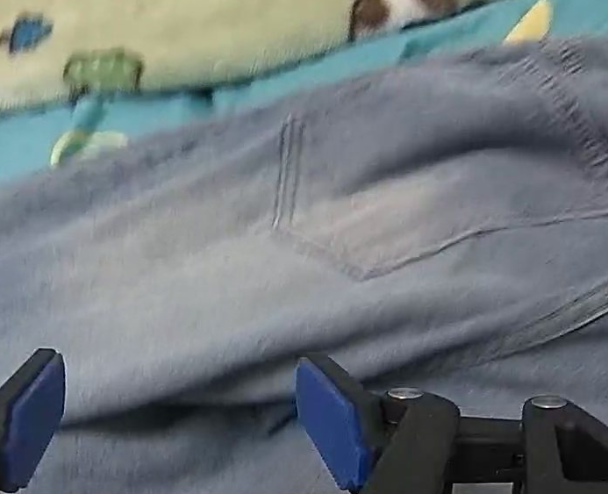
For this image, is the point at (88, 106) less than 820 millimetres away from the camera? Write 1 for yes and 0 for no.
1
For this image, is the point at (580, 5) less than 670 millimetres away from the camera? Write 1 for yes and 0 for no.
1
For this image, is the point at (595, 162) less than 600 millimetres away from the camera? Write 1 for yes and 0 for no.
1
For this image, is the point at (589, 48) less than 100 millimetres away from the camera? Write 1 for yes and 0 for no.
0
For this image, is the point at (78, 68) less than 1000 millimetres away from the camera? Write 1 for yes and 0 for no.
1
